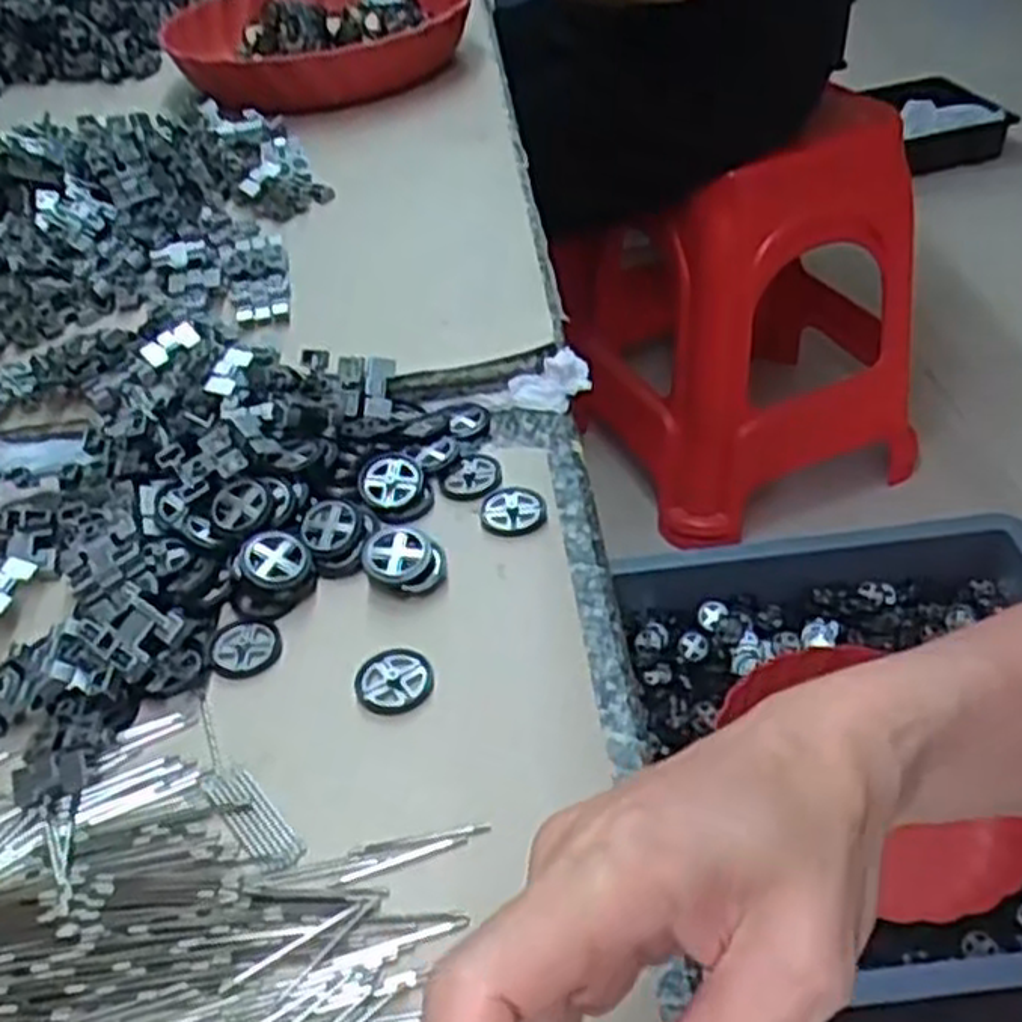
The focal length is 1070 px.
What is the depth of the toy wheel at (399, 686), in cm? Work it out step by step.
Endpoints: (354, 682), (434, 682)
Actual size ≈ 2.9 cm
Size in the image = 434 - 354 = 80 px
Depth = focal length * actual size / size in the image = 1070 * 2.9 / 80 = 38.8 cm
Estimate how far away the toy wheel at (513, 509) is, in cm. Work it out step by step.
Endpoints: (479, 511), (546, 511)
Actual size ≈ 2.8 cm
Size in the image = 546 - 479 = 67 px
Depth = focal length * actual size / size in the image = 1070 * 2.8 / 67 = 44.7 cm
